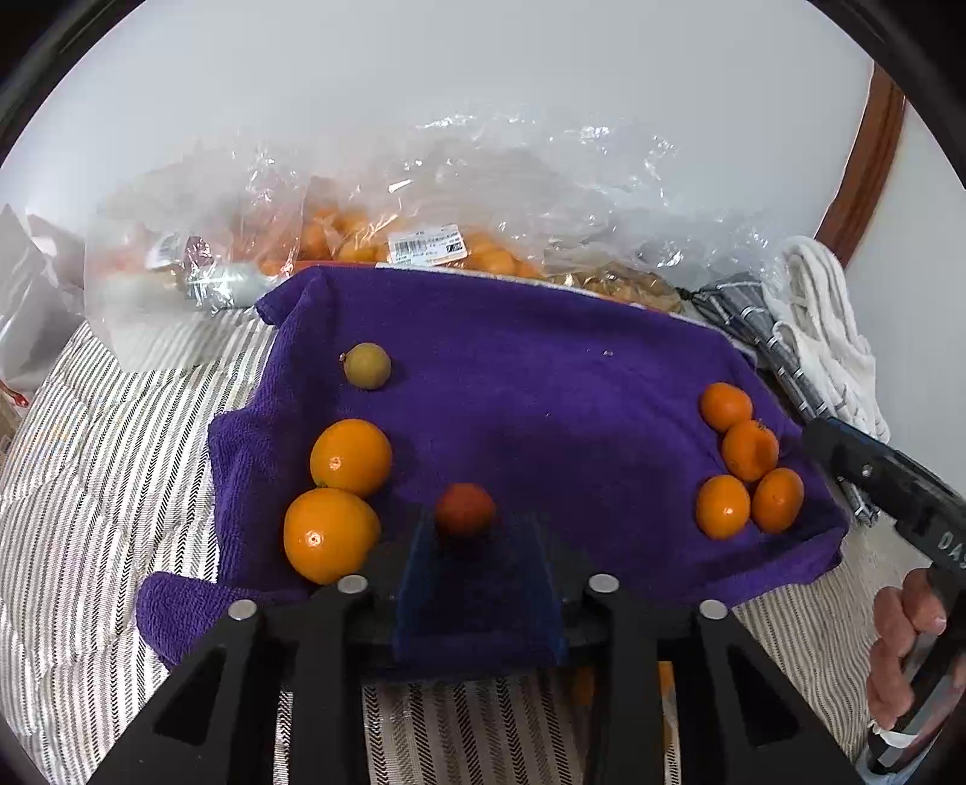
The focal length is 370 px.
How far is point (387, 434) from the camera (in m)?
0.167
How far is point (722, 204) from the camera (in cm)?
32.5
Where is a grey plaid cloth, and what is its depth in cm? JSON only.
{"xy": [732, 304], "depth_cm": 31.4}
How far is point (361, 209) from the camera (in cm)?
24.4
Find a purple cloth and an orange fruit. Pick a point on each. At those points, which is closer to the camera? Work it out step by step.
Purple cloth: pixel (561, 401), depth: about 20.8 cm
Orange fruit: pixel (350, 459), depth: about 12.6 cm
Compare the depths: 12.6 < 20.8
Answer: orange fruit
